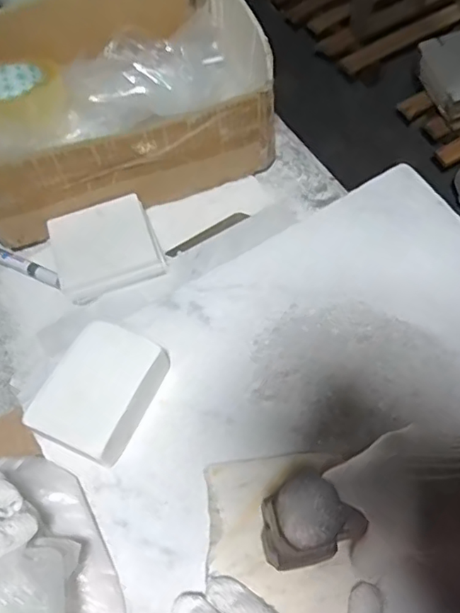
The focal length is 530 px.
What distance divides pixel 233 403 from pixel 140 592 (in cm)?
17.3

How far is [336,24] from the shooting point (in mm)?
1821

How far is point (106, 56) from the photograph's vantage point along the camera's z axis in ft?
2.31

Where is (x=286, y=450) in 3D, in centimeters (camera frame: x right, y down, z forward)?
(5.0, 12.5, 44.2)

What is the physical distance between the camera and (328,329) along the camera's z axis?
481mm

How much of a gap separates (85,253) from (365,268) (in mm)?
288

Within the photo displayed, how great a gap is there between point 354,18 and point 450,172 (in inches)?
24.88

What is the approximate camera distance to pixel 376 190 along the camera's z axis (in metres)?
0.58

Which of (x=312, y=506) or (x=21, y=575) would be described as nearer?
(x=312, y=506)

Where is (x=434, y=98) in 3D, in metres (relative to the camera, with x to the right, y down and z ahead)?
(0.588, -0.577, 1.585)

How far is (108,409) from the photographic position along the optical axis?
1.473ft

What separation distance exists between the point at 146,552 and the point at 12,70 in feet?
1.80

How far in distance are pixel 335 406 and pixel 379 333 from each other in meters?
0.08

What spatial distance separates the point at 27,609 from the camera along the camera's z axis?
0.33 m

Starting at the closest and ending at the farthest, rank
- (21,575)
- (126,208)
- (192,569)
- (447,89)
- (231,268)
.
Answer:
(21,575)
(192,569)
(231,268)
(126,208)
(447,89)

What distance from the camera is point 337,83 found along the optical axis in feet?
6.79

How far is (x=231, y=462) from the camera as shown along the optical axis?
429mm

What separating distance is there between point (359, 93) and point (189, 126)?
5.283ft

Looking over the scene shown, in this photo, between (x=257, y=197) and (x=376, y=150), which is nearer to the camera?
(x=257, y=197)

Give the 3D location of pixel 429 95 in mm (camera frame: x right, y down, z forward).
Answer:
(580, -590, 1600)

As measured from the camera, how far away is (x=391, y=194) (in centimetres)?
58.0

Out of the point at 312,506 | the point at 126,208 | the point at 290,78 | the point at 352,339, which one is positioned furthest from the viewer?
the point at 290,78

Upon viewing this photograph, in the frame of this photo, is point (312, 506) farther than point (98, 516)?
No
